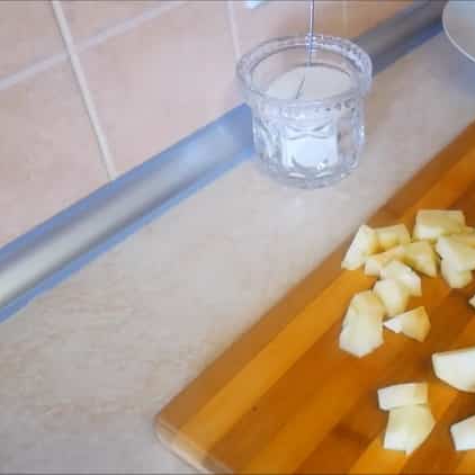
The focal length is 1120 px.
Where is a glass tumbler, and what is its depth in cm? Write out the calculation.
Pixel: (306, 107)
Edges: (301, 36), (314, 187)
Apparent size = sqrt((314 - 301)^2 + (187 - 36)^2) = 152 px
Actual size: about 10.2 cm
Depth = focal length * actual size / apparent size = 1120 * 10.2 / 152 = 75.2 cm
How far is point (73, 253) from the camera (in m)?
0.688
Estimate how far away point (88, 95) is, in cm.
67.3
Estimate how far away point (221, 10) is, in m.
0.738
